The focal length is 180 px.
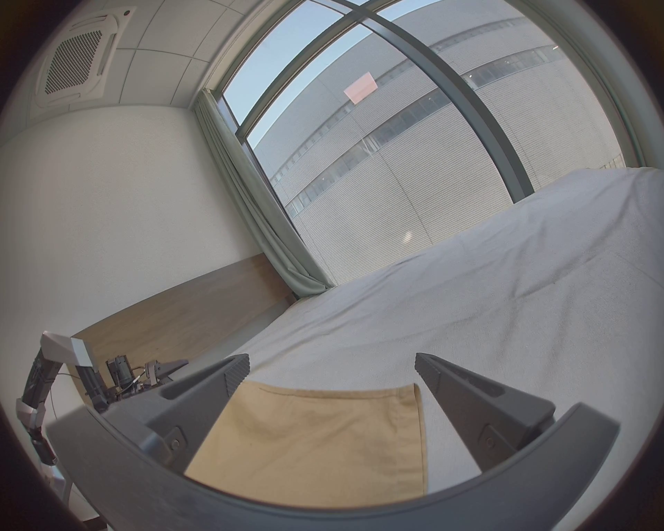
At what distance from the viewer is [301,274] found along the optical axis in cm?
121.2

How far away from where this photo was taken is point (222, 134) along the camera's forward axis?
1.12 meters

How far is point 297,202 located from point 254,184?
34.0 cm

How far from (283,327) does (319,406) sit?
0.61m

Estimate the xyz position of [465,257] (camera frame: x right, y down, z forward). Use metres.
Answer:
(0.398, -0.027, 0.455)

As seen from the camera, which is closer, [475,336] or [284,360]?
[475,336]

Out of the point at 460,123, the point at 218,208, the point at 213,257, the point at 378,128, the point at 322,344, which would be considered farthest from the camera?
the point at 218,208

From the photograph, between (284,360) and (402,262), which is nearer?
(284,360)

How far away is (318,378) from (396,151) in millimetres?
1093

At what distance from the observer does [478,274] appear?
0.33 metres

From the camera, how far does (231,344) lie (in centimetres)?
88.3

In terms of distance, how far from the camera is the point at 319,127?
39.93 inches

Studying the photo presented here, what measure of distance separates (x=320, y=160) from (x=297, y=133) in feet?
0.98

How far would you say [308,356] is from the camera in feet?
1.40

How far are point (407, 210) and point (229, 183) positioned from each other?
131.5cm

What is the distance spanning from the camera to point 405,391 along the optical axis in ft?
0.60

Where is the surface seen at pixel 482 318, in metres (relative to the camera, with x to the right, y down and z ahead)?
(0.235, 0.081, 0.220)

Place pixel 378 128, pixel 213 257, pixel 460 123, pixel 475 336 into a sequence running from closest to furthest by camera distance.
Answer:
pixel 475 336
pixel 460 123
pixel 378 128
pixel 213 257

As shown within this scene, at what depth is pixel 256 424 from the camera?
22.2 cm

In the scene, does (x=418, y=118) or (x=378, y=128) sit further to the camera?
(x=378, y=128)

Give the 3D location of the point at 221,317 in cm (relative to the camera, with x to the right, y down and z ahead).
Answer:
(-63.1, 29.4, 91.0)

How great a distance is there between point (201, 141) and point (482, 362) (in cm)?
218.0

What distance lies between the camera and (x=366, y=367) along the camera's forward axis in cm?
28.3
